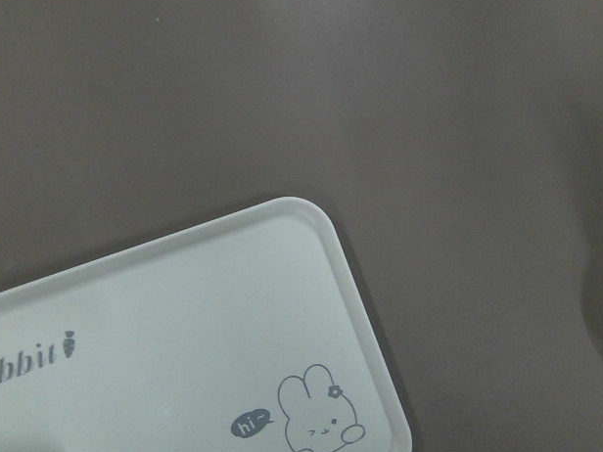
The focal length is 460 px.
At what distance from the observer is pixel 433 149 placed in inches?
14.38

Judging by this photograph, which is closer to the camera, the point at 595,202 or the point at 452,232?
the point at 452,232

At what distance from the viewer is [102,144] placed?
312 mm

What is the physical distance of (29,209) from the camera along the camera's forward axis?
29.8cm

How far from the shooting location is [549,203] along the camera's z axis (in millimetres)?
384

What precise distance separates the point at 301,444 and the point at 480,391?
14.5cm

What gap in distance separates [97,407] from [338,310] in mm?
173

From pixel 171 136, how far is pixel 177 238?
0.073m

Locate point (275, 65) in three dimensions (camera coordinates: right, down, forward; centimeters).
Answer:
(-2.0, -12.2, 34.5)

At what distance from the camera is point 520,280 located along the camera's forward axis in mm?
370

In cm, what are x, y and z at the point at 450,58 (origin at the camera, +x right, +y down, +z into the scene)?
(12.3, -13.9, 37.8)

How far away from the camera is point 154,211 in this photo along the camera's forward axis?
0.315 meters

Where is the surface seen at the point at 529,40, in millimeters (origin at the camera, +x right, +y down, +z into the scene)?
(198, -161, 397)

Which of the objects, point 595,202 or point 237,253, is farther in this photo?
point 595,202

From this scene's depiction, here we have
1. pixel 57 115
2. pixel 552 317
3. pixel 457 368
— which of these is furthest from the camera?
pixel 552 317

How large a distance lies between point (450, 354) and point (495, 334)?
4.2cm

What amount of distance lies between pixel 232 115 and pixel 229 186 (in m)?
0.052

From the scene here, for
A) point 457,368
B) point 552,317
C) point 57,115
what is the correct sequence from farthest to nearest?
point 552,317, point 457,368, point 57,115

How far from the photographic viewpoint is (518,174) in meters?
0.380

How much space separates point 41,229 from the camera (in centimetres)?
29.8

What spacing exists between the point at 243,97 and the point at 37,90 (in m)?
0.138

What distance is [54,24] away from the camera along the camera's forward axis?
0.314 m

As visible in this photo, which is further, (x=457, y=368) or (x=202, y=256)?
(x=457, y=368)
